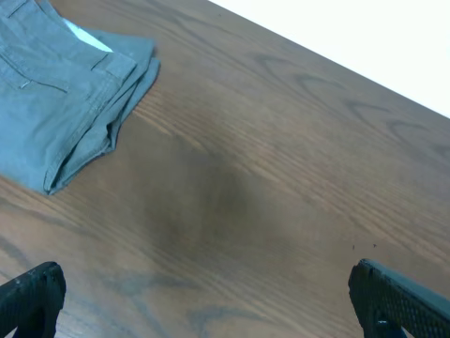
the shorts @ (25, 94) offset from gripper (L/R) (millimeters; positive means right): -253
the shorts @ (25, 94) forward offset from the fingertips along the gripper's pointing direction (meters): 0.349
